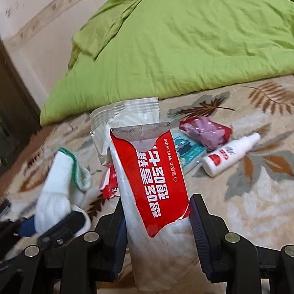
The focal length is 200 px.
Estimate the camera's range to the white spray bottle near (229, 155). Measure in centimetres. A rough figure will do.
Estimated at 26 centimetres.

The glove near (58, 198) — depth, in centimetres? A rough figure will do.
Approximately 17 centimetres.

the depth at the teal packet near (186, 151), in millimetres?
I'd say 301 millimetres.

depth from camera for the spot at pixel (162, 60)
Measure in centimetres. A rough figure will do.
Close to 52 centimetres.

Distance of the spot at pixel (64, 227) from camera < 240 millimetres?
Yes.

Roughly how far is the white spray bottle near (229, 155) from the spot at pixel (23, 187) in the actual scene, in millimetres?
It comes to 491 millimetres.

